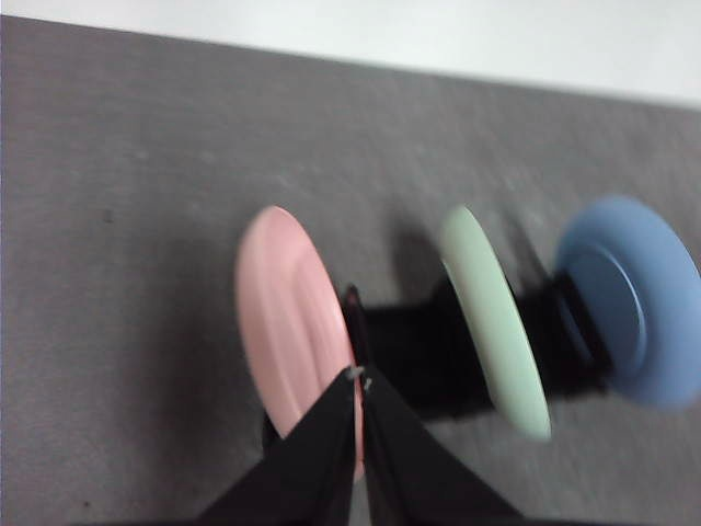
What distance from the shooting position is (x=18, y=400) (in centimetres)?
37.3

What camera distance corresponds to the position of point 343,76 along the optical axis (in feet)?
2.293

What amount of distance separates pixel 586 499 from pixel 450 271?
0.901 feet

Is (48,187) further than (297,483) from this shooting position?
Yes

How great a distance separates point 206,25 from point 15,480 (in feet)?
1.768

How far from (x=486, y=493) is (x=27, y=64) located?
0.661 meters

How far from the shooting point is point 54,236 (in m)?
0.451

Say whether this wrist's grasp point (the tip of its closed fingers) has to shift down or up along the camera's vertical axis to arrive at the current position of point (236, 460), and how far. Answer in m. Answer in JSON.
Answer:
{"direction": "down", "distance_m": 0.126}

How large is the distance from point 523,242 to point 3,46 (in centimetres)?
64.2

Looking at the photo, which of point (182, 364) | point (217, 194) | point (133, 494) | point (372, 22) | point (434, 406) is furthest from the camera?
point (372, 22)

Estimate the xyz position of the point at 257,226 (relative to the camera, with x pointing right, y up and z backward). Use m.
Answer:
(-0.066, 0.024, -0.326)

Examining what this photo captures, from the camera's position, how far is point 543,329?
0.543m

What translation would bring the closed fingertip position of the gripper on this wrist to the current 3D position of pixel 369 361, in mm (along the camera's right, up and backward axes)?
(7, -47, -267)

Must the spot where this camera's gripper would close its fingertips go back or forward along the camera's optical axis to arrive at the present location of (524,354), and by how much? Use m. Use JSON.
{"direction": "forward", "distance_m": 0.197}

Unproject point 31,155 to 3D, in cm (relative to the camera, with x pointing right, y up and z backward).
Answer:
(-32.0, 10.6, -48.8)

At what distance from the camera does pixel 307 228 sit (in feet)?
1.766

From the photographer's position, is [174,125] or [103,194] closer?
[103,194]

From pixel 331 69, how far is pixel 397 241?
29.3 cm

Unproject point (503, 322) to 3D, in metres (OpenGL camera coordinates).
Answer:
(0.093, -0.038, -0.322)

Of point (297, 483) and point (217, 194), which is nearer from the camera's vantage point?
point (297, 483)

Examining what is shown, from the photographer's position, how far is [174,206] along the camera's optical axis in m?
0.504

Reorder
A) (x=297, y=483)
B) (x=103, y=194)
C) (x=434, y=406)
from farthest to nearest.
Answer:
(x=103, y=194), (x=434, y=406), (x=297, y=483)

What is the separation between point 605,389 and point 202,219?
44.5 cm

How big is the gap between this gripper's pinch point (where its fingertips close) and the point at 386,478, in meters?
0.040

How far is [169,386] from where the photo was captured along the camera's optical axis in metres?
0.410

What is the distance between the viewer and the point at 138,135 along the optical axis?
1.770ft

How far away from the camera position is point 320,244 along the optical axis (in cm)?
53.1
